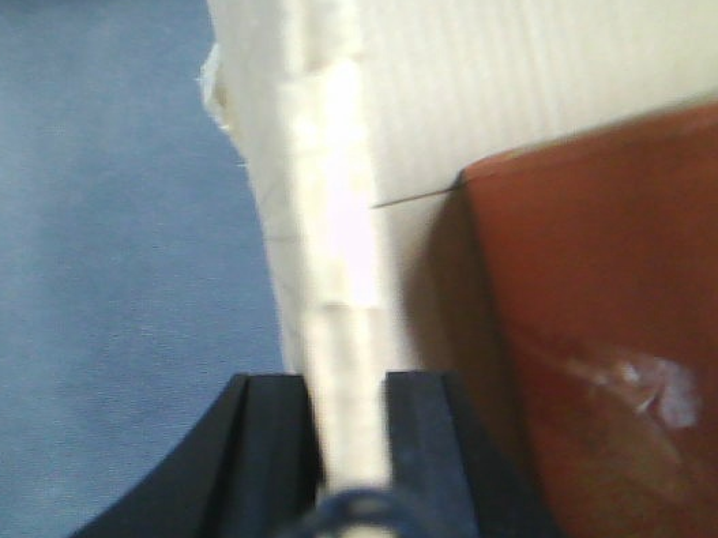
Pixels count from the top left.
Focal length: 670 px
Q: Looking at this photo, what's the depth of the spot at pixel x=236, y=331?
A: That's 51.4 centimetres.
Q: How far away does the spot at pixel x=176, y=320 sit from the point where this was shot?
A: Somewhere near 52.1 centimetres.
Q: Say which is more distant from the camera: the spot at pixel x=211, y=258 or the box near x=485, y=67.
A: I'd go with the spot at pixel x=211, y=258.
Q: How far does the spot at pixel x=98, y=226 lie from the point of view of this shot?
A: 53.6 centimetres or so.
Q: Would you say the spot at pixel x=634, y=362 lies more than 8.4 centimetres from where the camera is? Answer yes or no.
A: yes
